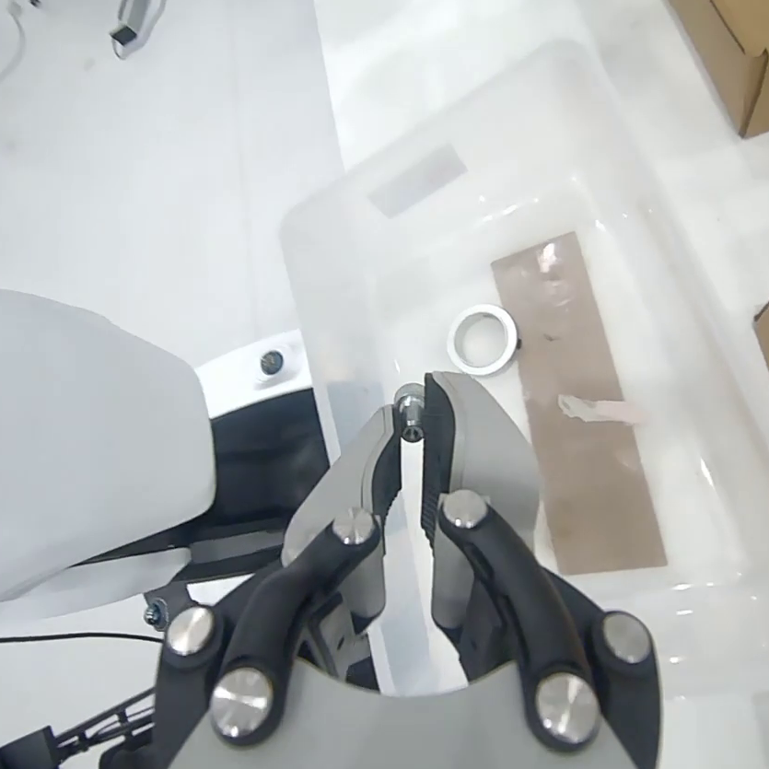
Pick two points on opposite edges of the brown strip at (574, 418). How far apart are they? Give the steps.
Actual span ≈ 21.4 cm
Endpoints: (531, 247), (614, 570)
Span in the image = √((614 - 531)² + (570 - 247)²) = 333 px
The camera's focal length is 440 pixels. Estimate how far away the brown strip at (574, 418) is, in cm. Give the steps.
Distance from the camera = focal length × actual span / span in the image = 440 × 21.4 / 333 = 28.3 cm
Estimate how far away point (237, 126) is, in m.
1.490
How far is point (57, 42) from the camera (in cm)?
205.8
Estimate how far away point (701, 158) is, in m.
0.264
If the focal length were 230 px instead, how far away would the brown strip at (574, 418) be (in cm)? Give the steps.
Distance from the camera = focal length × actual span / span in the image = 230 × 21.4 / 333 = 14.8 cm
